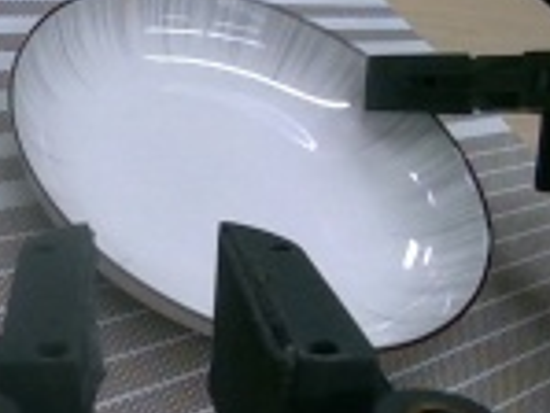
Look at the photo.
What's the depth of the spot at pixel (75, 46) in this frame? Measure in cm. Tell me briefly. Its depth is about 30.1 cm.
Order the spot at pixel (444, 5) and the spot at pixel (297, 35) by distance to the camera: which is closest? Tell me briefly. That's the spot at pixel (297, 35).
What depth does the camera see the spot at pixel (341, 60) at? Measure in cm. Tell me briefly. 37.0 cm or so.
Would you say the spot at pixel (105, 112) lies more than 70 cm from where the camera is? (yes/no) No
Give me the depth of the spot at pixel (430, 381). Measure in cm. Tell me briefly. Roughly 31.2 cm from the viewpoint.
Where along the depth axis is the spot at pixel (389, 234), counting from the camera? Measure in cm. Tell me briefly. The spot at pixel (389, 234) sits about 33.6 cm away.
